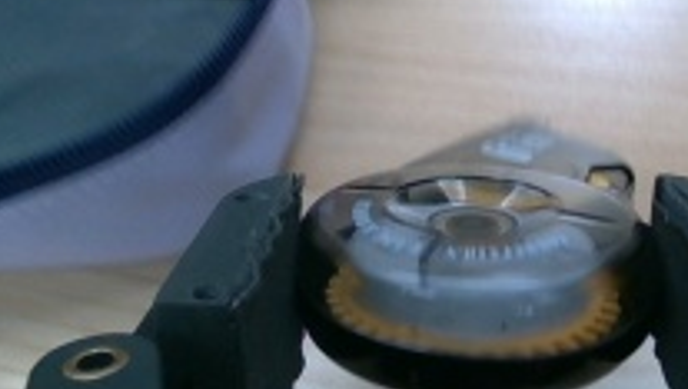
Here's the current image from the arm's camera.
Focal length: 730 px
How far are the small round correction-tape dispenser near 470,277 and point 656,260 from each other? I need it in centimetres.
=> About 3cm.
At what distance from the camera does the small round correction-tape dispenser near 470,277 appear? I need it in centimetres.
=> Looks like 9cm.
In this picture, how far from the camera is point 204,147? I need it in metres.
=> Roughly 0.15m from the viewpoint.
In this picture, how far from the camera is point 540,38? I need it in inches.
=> It's about 8in away.
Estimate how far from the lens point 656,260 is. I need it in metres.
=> I'd estimate 0.09m.
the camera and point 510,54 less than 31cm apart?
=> Yes
